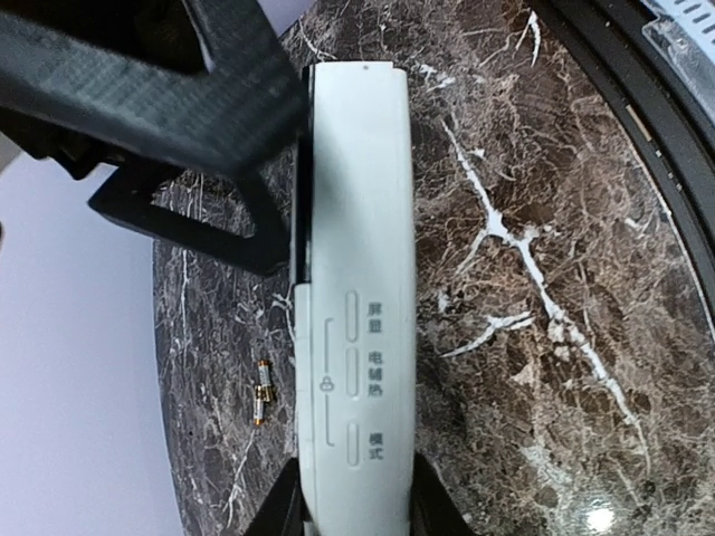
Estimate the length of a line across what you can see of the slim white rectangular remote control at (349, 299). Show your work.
Actual size ≈ 2.4 cm
Opposite edges: (295, 299), (415, 299)
Size in pixels = 415 - 295 = 120 px
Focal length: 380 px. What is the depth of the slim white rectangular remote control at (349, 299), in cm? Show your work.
Distance from the camera = focal length · actual size / size in pixels = 380 · 2.4 / 120 = 7.6 cm
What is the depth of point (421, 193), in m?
0.29
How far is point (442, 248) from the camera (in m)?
0.28
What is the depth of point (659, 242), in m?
0.17
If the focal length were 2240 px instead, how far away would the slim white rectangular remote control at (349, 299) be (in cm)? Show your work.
Distance from the camera = focal length · actual size / size in pixels = 2240 · 2.4 / 120 = 44.8 cm
